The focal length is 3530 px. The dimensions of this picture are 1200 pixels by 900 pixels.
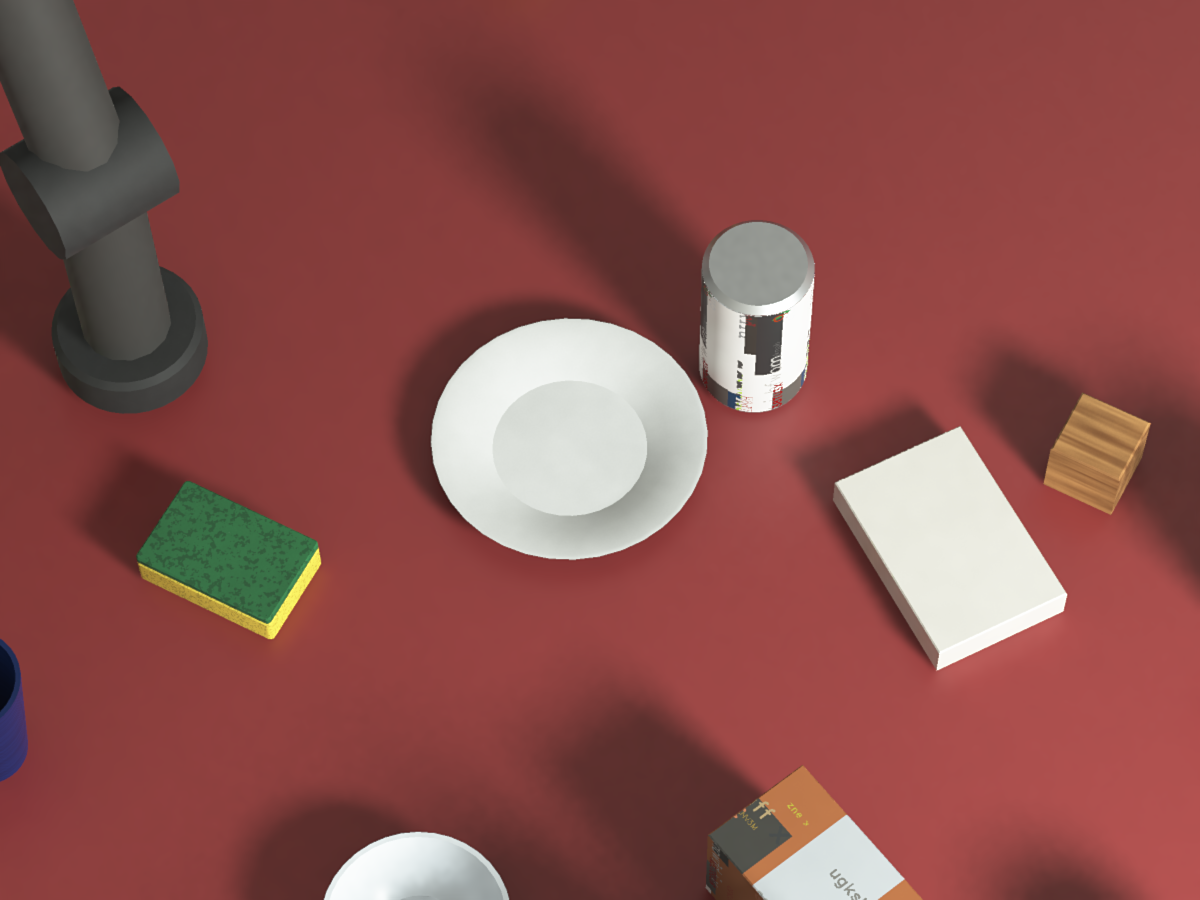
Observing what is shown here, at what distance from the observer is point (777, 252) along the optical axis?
2070mm

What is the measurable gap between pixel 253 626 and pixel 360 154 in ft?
1.129

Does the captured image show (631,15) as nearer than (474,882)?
No

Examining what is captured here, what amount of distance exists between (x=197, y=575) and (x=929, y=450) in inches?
17.41

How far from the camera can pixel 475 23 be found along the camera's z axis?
7.555 ft

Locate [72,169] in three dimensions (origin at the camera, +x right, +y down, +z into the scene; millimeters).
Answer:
(-295, -157, 1973)

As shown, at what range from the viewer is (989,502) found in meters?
2.099

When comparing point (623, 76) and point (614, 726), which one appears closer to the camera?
point (614, 726)

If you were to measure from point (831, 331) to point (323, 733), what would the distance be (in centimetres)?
40.7

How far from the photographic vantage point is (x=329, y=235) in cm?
222.4

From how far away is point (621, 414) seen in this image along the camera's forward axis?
2154mm

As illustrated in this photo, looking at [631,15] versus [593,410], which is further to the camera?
[631,15]

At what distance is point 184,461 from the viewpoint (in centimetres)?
214.6

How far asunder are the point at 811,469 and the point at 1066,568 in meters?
0.165

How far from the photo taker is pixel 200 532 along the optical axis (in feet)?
6.860

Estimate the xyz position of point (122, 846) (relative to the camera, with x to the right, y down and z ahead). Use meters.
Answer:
(-0.274, 0.227, 2.023)

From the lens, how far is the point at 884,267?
2.208 m
